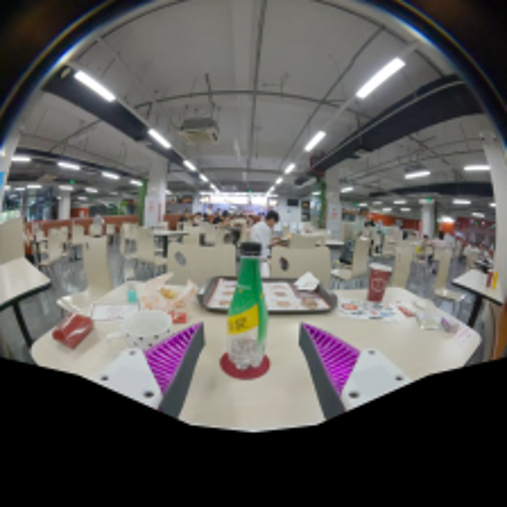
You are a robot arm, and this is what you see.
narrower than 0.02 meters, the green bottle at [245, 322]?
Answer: No.
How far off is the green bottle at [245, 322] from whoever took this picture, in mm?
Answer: The camera is 264 millimeters from the green bottle at [245, 322].
